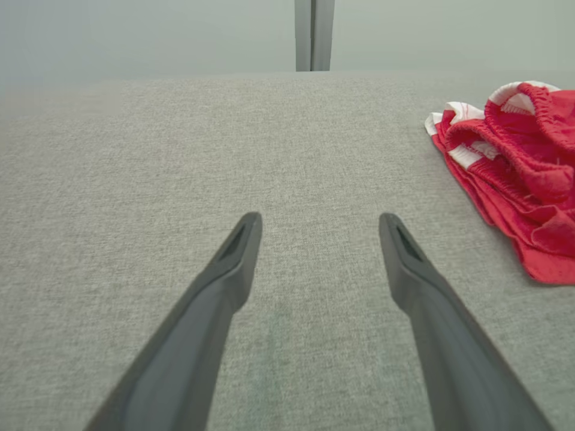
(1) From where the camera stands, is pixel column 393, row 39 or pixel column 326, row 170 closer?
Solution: pixel column 326, row 170
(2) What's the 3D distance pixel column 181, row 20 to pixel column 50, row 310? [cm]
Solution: 58
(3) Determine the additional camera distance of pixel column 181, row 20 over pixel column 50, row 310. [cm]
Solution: 40
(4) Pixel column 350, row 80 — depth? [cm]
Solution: 32
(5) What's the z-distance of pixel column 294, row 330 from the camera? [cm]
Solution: 13
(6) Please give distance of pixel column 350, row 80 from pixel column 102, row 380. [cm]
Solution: 33
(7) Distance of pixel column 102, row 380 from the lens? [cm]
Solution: 13
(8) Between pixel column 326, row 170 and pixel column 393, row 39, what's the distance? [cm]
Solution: 57
